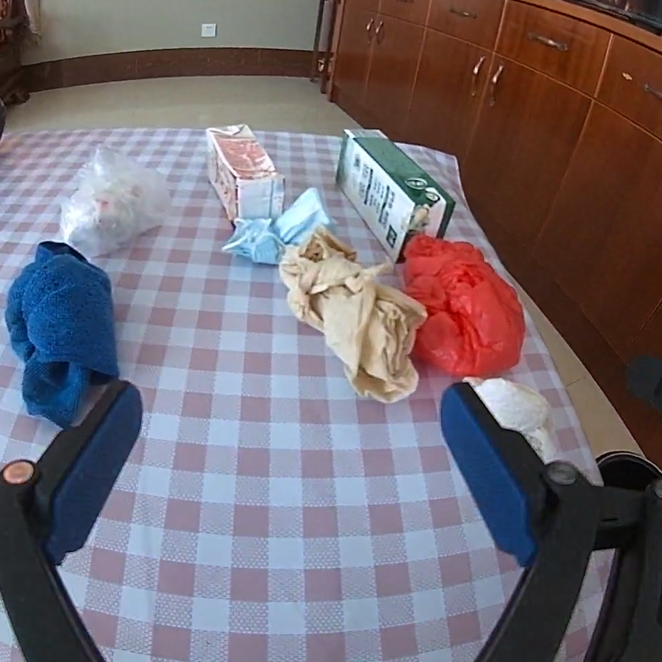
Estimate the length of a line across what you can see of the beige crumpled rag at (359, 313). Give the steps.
Actual size ≈ 4.5 cm
Opposite edges: (325, 341), (392, 287)
Size in the image = √((392 − 325)² + (341 − 287)²) = 86 px
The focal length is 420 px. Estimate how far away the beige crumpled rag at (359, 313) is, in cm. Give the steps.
Depth = focal length × actual size / size in the image = 420 × 4.5 / 86 = 22.0 cm
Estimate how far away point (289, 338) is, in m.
0.234
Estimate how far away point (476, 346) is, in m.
0.191
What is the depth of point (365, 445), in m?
0.184
